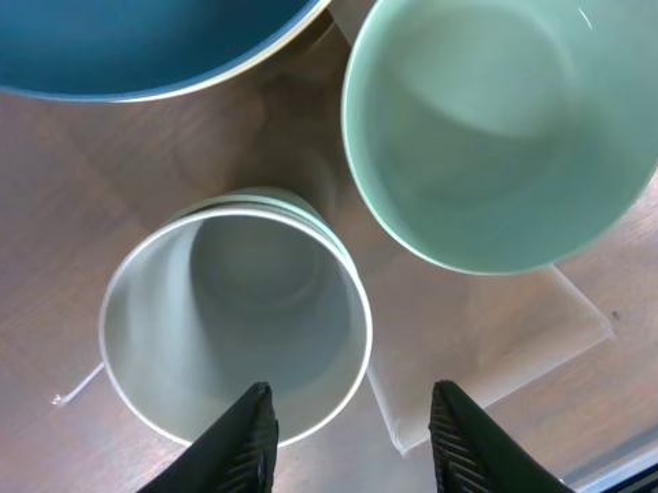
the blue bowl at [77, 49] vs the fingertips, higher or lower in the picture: higher
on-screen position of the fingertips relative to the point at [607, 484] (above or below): above
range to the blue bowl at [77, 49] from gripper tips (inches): 6
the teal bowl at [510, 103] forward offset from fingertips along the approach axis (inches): 6
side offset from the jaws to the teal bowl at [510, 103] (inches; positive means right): 3
